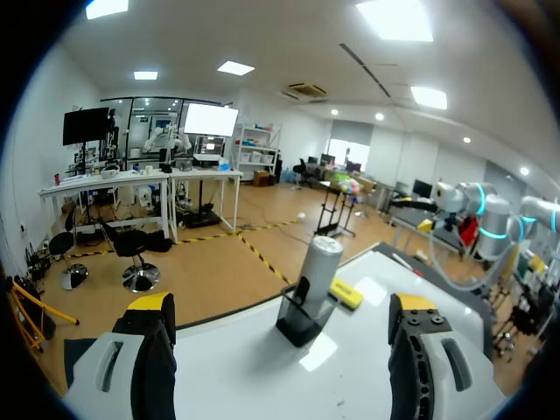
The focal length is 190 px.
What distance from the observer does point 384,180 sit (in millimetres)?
4494

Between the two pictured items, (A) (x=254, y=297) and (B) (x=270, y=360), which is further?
(A) (x=254, y=297)

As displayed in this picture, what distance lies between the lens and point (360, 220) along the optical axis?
360.0 centimetres

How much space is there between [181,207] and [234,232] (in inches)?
40.07

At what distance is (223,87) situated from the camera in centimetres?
390.9

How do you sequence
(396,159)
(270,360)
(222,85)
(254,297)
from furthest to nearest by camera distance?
(396,159)
(222,85)
(254,297)
(270,360)

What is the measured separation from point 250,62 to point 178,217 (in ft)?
9.375

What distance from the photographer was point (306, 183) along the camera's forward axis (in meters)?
5.764

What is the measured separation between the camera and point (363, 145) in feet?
15.432

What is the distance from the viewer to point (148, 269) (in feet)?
3.998

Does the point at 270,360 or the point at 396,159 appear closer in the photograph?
the point at 270,360

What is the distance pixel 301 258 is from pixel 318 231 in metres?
0.682

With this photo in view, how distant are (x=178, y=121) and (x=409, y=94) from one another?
5.645 metres

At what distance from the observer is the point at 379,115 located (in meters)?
3.647

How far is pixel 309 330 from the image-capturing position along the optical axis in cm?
25.3

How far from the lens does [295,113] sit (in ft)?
16.123

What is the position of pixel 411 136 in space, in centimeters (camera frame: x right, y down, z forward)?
(331.8, -209.8, 366.9)

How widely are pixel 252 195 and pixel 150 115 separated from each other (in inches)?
155.58

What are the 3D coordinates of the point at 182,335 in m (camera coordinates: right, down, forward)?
(-0.180, 0.210, 0.240)

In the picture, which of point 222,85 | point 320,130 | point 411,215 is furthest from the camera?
point 320,130

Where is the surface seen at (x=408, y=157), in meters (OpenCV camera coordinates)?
(3.225, -1.549, 3.879)

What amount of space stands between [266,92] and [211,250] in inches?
171.27
